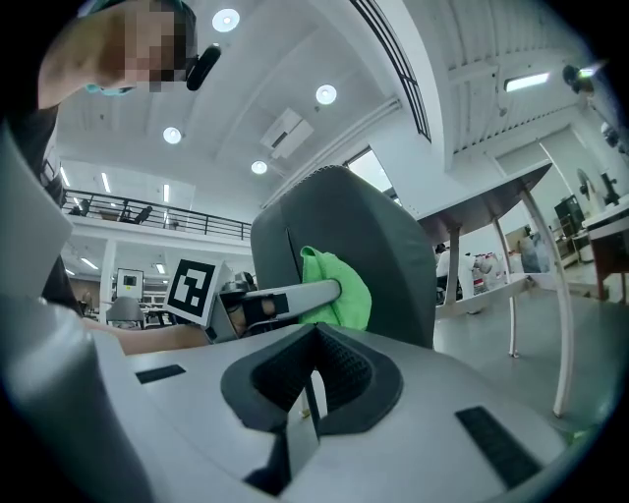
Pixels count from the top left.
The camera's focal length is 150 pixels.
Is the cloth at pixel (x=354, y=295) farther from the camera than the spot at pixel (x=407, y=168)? nope
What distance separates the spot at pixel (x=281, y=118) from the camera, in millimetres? Approximately 3388 millimetres.
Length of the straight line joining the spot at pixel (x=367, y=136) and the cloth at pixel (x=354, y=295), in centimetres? Looks like 535.5 centimetres.
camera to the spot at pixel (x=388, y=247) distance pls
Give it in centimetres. The camera is 20.5 centimetres from the spot at pixel (x=388, y=247).
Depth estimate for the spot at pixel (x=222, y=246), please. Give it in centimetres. Close to 437.2 centimetres.
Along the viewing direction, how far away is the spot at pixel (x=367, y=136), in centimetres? Roughly 380.2 centimetres from the viewpoint.
